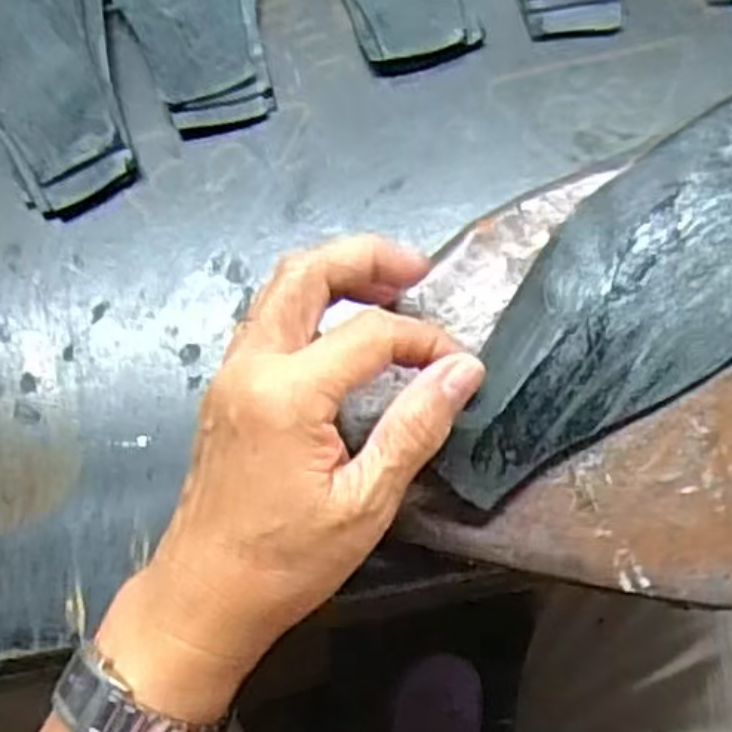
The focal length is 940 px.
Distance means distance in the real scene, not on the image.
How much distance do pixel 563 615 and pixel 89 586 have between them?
245 mm

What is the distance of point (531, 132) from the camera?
0.414 m

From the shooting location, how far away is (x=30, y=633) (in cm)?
34.7

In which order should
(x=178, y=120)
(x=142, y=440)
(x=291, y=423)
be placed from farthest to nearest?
(x=178, y=120) → (x=142, y=440) → (x=291, y=423)

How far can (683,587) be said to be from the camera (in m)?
0.322

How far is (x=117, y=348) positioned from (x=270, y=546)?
13.2cm

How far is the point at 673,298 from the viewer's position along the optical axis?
0.354 m

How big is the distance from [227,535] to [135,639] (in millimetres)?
49

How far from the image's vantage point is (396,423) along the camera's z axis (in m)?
0.301

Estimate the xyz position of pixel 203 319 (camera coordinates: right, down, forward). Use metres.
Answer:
(-0.065, -0.017, 0.389)

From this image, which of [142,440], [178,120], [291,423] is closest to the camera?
[291,423]

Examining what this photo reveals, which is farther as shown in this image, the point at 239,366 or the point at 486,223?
the point at 486,223

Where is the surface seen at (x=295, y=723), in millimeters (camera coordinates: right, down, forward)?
(-77, 389, 982)

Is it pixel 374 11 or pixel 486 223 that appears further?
pixel 374 11

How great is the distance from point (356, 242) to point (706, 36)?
0.201 m

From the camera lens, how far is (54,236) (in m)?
0.403

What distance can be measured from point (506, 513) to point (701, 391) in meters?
0.086

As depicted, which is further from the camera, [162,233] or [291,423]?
[162,233]

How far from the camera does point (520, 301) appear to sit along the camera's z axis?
0.353 m

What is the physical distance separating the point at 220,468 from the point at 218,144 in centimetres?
16.7

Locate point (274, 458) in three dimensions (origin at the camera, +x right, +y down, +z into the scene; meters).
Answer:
(-0.028, 0.029, 0.291)

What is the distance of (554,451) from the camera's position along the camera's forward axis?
33.6cm

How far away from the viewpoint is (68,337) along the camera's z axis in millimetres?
387
